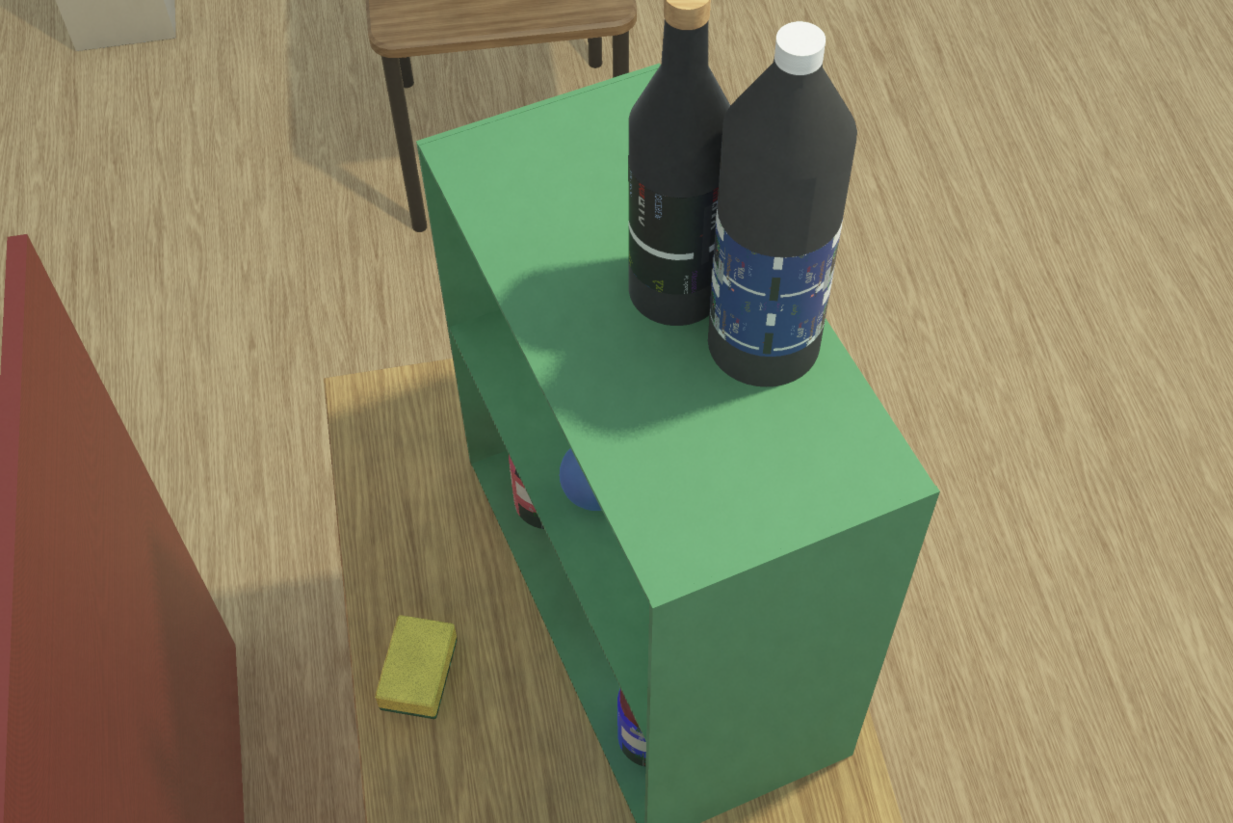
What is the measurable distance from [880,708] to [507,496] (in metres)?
0.851

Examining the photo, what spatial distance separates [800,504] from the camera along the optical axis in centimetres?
110.3

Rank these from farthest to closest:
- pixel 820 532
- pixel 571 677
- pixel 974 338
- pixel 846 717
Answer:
pixel 974 338, pixel 571 677, pixel 846 717, pixel 820 532

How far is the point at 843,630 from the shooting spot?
125.0cm

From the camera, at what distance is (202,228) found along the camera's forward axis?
9.256ft

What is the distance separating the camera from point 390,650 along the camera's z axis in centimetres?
157.5

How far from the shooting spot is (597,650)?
5.265ft

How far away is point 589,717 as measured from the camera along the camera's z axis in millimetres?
1563

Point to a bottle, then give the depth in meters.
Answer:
(779, 214), 0.996 meters

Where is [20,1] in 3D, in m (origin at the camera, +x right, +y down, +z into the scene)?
(-1.248, -0.858, 3.172)

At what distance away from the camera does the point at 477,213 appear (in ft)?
4.136

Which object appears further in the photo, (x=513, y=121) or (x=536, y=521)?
(x=536, y=521)

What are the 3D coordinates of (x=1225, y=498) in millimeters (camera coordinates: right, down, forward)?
(998, 143, 2482)

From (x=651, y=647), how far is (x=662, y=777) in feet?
0.930

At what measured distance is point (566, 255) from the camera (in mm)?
1235

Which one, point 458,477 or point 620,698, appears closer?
point 620,698

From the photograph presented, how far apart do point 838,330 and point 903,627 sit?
581 mm

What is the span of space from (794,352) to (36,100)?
2.350 meters
